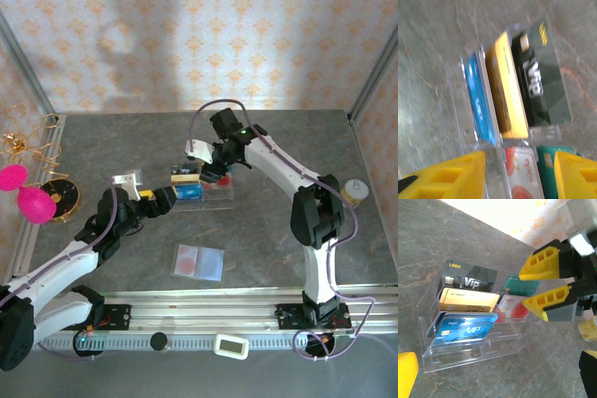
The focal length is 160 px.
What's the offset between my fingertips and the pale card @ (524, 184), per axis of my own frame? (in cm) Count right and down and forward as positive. [0.3, 5.5, 2.4]
